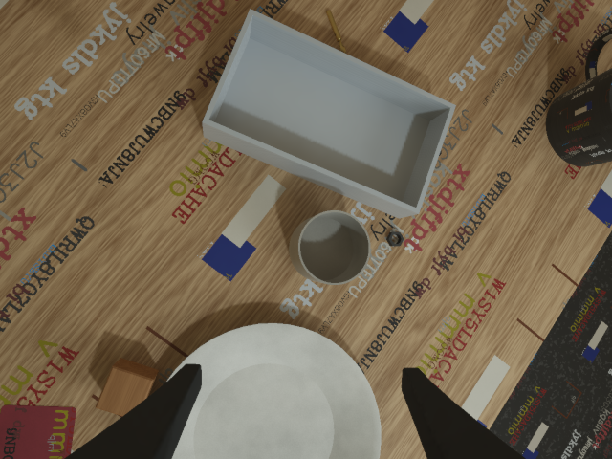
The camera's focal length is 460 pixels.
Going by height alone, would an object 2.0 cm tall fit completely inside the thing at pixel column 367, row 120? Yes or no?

yes

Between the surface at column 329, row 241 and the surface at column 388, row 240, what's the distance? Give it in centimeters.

roughly 5.6 cm

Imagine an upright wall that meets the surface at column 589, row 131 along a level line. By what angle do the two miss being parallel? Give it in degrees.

roughly 1°

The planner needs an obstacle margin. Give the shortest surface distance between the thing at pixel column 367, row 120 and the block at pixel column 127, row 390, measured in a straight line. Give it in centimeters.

roughly 19.5 cm

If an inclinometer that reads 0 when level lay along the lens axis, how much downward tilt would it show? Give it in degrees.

roughly 78°

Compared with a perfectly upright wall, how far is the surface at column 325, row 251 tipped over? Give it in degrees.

roughly 90°

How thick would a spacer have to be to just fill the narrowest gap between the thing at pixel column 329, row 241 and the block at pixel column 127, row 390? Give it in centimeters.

roughly 14.0 cm

